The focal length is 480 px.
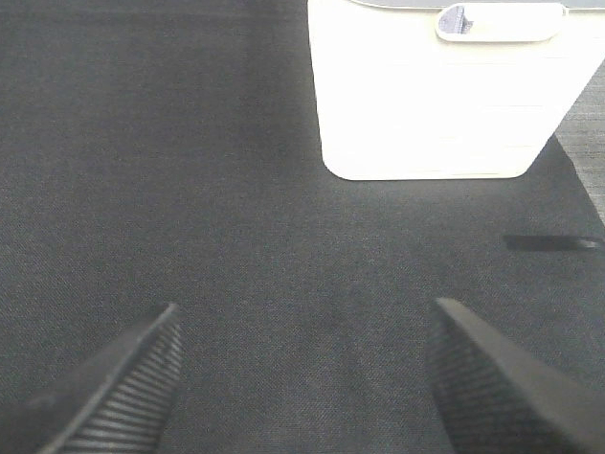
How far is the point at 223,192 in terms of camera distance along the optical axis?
474 mm

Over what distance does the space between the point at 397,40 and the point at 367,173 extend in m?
0.156

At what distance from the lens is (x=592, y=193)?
1.603 ft

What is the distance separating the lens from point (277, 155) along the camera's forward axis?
0.510 meters

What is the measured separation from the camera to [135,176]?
484 mm

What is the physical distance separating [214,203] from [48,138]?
205 millimetres

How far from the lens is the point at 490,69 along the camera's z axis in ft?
1.207

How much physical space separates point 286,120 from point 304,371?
0.971 feet

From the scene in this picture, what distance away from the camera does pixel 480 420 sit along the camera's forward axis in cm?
9.5

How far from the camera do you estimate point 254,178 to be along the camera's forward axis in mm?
488

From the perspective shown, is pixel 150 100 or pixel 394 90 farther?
pixel 150 100

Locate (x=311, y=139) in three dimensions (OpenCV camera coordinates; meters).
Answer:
(0.010, -0.097, 0.528)

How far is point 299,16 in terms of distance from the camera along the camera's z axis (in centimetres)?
69.7

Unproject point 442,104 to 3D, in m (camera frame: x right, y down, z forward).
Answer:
(0.117, -0.102, 0.398)

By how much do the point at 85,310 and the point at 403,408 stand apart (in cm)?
25.7

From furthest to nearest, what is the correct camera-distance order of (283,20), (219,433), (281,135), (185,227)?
(283,20), (281,135), (185,227), (219,433)

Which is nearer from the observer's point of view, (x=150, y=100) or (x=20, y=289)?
(x=20, y=289)

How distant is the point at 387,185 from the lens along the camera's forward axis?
1.600ft

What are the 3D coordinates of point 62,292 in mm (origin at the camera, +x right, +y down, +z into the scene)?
(-197, 54, 398)

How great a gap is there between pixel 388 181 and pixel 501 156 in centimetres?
10.9

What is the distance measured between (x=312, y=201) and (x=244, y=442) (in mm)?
225

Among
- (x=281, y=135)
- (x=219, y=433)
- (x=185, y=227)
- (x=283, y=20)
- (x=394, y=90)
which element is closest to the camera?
(x=219, y=433)

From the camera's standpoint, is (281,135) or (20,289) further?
(281,135)
